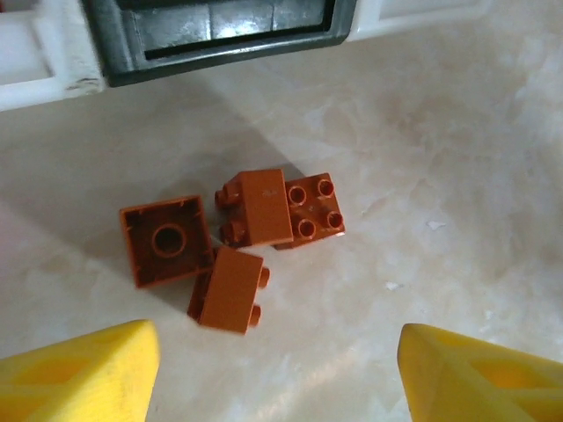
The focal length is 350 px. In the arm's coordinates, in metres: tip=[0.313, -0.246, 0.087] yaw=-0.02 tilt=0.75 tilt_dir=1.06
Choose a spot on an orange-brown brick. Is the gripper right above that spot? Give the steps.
Orange-brown brick: pixel (252, 201)
Going straight down, the gripper lands at: (232, 322)
Offset right in the image ≈ 0.007 m
Offset up in the image ≈ 0.048 m
Image right, in the arm's axes = (cos(yaw), sin(yaw)) = (cos(-0.02), sin(-0.02)) = (1.000, -0.020)
Image up, in the arm's axes = (-sin(yaw), cos(yaw)) = (0.020, 1.000)
Move = offset right × image right + offset up × image up = 0.007 × (1.000, -0.020) + 0.048 × (0.020, 1.000) = (0.008, 0.048) m
Target = tip + move = (0.313, -0.246) + (0.008, 0.048) = (0.321, -0.198) m
Length of the move = √(0.008² + 0.048²) = 0.049 m
Lined up (within 0.02 m)? 0.049 ≥ 0.02, so no
